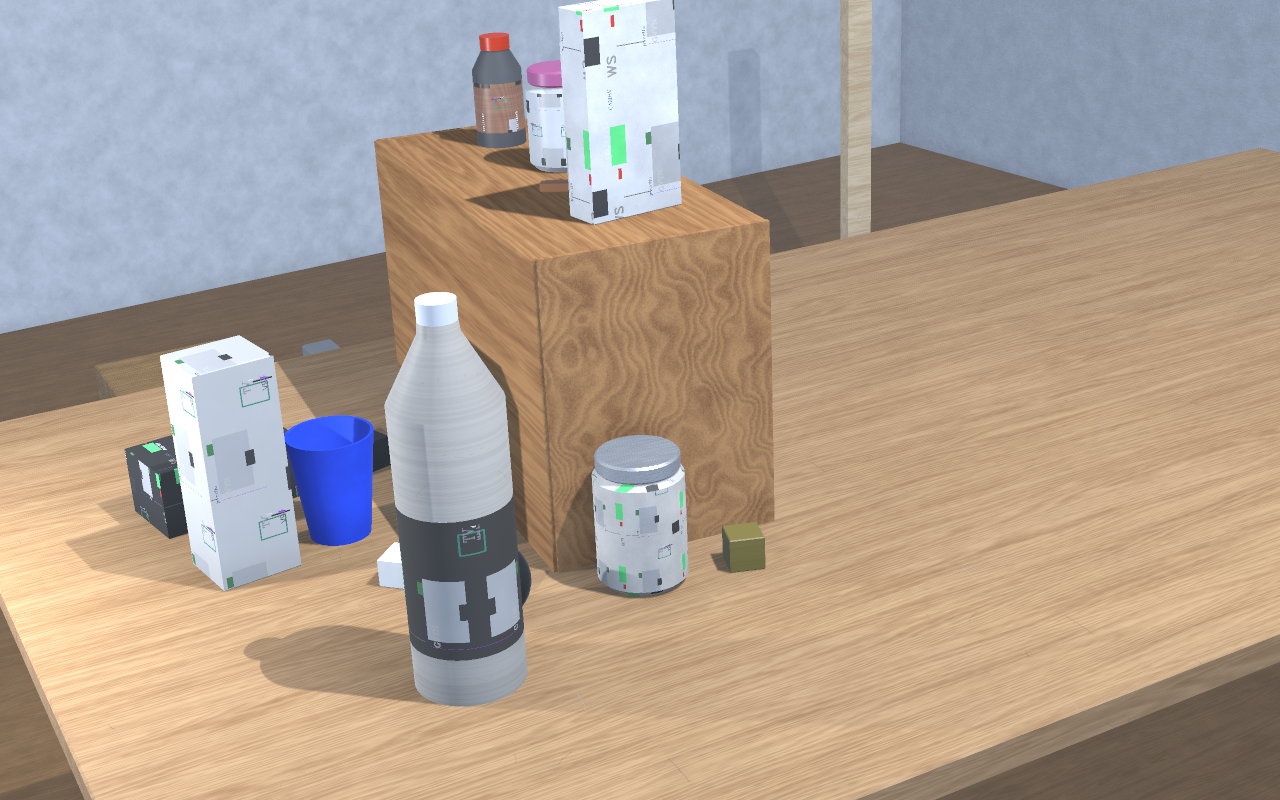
- Quick one: the box at pixel (232, 460) nearer the lens than the bottle at pixel (455, 515)?
- No.
- Quick one: the surface at (1083, 153) nearer the lens than the jar at pixel (640, 515)?
- No.
- Quick one: the surface at (1029, 641) nearer the lens than the surface at (329, 441)?
- Yes.
- Camera-to-surface at (500, 187) range?
- About 160 centimeters from the camera.
- Where along the depth axis is the cube at pixel (743, 547), counting from the camera?
- About 147 centimeters from the camera.
- What depth would a depth sensor at the camera report for the surface at (188, 465)?
- Approximately 148 centimeters.
- How long would a straight line from the surface at (1029, 641) to the box at pixel (232, 460) be?
- Around 67 centimeters, point to point.
- Tell me the distance from the viewpoint to the surface at (684, 492).
- 144 centimeters from the camera.
